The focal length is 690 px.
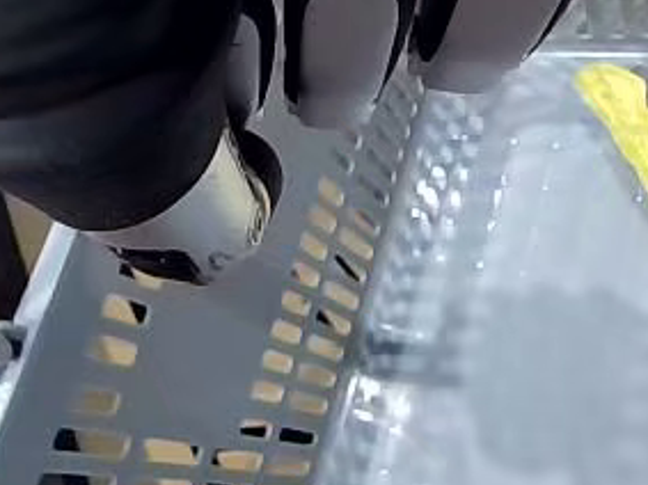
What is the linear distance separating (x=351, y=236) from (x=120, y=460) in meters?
0.138

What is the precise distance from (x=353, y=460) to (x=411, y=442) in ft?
0.092

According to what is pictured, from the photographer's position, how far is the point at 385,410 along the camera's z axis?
33.1cm

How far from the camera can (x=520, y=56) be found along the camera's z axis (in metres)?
0.116

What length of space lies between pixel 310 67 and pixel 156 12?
51 mm

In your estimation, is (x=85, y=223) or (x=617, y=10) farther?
(x=617, y=10)

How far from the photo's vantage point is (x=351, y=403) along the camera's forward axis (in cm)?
33.7

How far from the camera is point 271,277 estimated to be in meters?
0.272

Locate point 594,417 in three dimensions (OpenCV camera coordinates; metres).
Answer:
(0.104, 0.068, 0.303)

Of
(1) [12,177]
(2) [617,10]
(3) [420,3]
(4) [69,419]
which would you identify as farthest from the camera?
(2) [617,10]

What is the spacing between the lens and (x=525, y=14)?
0.350 feet

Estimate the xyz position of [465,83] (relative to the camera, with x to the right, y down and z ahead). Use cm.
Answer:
(2.3, -2.7, 12.1)

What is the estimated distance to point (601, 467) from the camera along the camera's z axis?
0.296 metres

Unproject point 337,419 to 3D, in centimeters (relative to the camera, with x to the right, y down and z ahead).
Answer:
(0.5, 8.2, 33.5)

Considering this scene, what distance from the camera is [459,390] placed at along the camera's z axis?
1.059 ft

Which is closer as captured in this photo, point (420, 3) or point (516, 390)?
point (420, 3)

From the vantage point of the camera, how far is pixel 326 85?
11.5 cm

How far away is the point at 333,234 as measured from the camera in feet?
0.989

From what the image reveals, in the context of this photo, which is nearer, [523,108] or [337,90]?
[337,90]

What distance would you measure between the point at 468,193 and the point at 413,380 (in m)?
0.091

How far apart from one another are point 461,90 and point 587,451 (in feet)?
0.726

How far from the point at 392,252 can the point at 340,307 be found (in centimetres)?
4.2

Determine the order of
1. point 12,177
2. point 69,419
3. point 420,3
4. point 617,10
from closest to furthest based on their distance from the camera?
1. point 12,177
2. point 420,3
3. point 69,419
4. point 617,10
